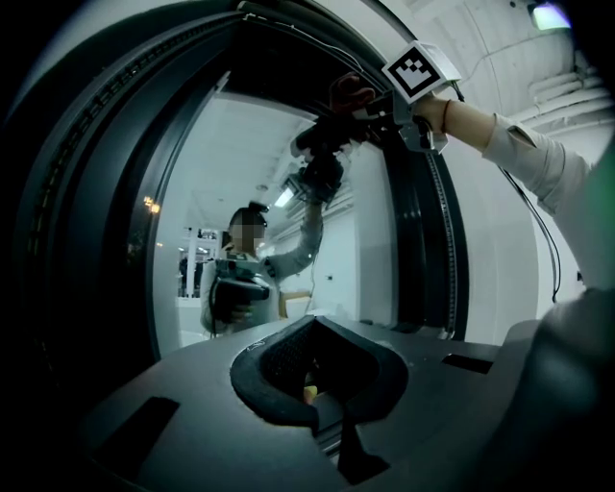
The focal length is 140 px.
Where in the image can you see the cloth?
[345, 91]

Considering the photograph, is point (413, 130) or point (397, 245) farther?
point (397, 245)

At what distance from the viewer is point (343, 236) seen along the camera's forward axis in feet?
9.66

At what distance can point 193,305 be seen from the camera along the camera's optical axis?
2.14m

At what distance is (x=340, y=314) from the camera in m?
2.76

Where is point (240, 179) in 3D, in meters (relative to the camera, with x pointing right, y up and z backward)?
(-1.295, 1.233, -2.450)

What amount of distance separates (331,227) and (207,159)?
9.070ft

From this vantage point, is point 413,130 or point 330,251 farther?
point 330,251

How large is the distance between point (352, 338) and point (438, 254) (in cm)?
46.4

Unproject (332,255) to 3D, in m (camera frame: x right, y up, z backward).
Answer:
(0.513, -0.231, -3.164)

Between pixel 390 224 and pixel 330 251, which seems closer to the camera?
pixel 390 224

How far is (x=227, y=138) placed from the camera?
1573 millimetres

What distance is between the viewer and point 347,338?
71 mm

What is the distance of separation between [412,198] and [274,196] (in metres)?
2.73

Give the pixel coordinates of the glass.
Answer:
[210, 173]

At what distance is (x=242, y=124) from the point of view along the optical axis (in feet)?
4.57

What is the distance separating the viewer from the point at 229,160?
78.00 inches

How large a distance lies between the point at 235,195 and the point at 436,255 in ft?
11.51

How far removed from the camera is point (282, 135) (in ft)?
5.24
